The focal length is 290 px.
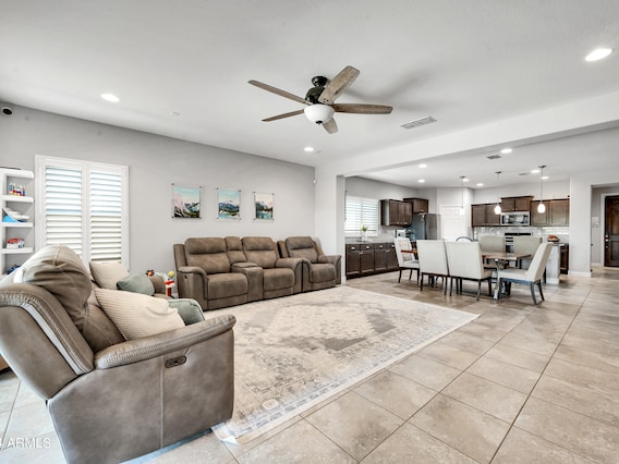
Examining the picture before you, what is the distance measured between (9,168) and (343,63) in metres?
4.05

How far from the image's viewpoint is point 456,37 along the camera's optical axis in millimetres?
2202

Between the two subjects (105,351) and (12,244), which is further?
(12,244)

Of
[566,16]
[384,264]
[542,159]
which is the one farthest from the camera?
[384,264]

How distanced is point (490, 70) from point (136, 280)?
3.78 meters

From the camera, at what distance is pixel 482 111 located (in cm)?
354

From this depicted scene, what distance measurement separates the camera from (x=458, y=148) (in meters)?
4.28

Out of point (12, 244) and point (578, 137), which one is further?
point (578, 137)

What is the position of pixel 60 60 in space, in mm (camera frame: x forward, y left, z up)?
(2693, 2248, 1553)

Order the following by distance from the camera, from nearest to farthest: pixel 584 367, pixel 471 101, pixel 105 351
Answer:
pixel 105 351 → pixel 584 367 → pixel 471 101

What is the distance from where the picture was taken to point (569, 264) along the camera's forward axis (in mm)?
6935

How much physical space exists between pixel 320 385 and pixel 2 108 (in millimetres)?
4819

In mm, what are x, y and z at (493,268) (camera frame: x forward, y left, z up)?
(5094, -3373, -672)

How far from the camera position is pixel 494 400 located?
1.89m

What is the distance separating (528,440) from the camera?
59.9 inches

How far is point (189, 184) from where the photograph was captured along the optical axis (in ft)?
16.4

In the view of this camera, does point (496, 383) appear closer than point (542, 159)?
Yes

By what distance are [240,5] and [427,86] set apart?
199 centimetres

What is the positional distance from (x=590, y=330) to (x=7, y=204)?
6.96m

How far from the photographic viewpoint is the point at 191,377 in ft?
5.06

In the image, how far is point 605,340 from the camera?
112 inches

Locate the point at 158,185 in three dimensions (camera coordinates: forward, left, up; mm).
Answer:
(4713, 2417, 742)

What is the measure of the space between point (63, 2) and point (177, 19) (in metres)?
0.70
